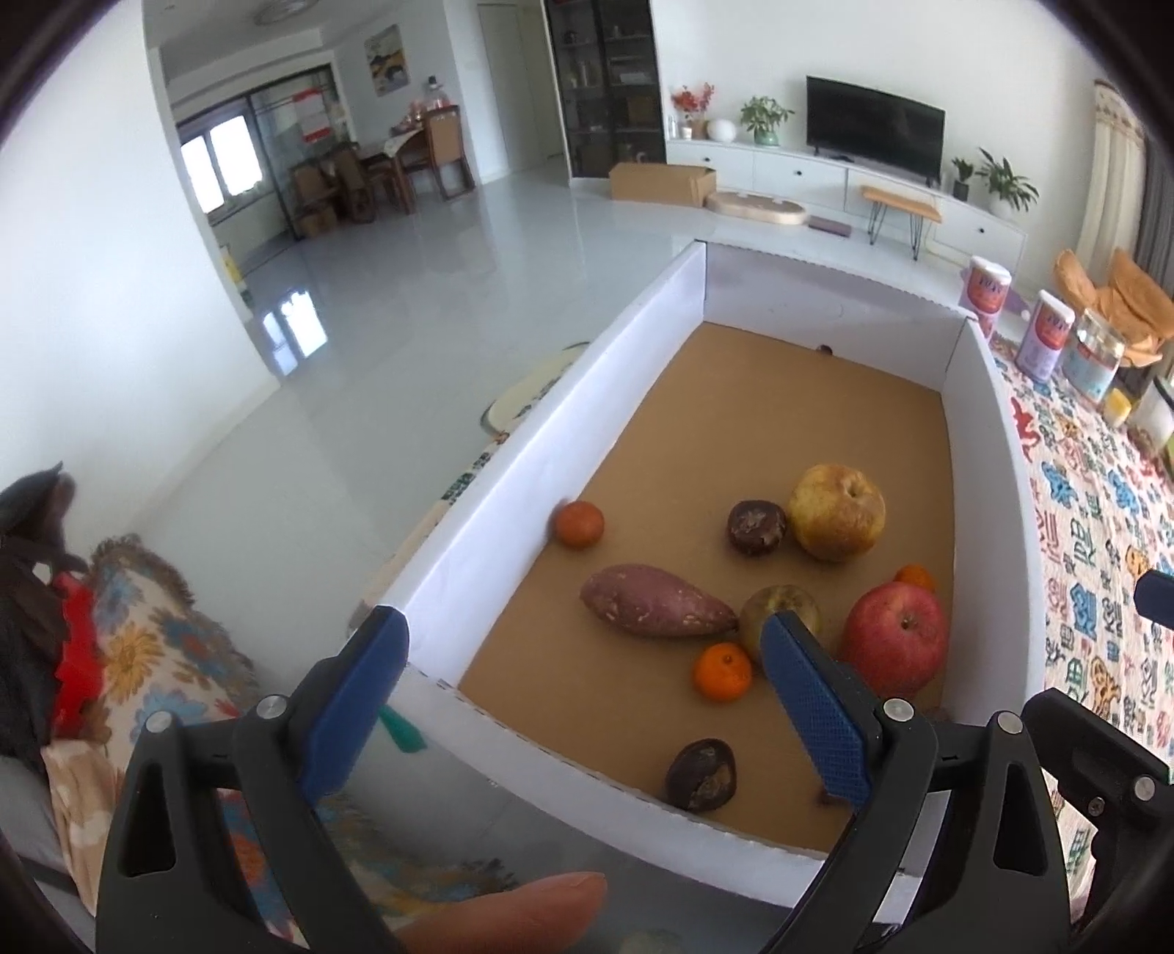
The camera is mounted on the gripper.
1. If the camera swivels sideways, in which direction, left or right, does the red apple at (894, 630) get centred before it is lost?
[A] right
[B] left
A
2. Turned upside down by a half turn, would the image show the red apple in its left half?
[A] no
[B] yes
B
